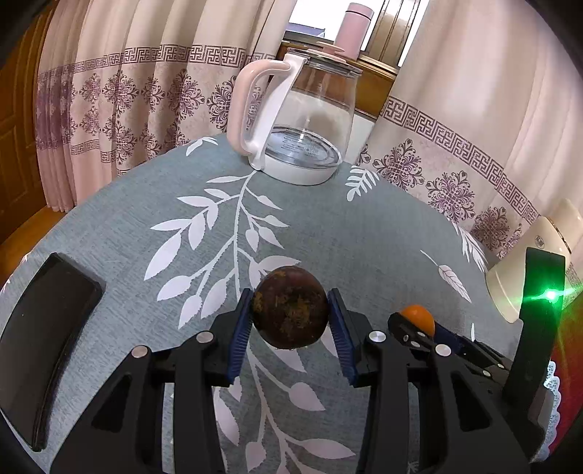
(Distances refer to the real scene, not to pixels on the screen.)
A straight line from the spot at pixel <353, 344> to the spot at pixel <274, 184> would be 25 centimetres long.
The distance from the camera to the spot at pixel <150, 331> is 12 centimetres.
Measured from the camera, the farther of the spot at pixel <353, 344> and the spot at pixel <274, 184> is the spot at pixel <274, 184>.
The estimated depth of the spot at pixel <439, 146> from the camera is 38 centimetres.
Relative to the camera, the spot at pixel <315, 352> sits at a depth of 15 centimetres.
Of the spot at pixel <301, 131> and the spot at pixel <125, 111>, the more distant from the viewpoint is the spot at pixel <125, 111>.
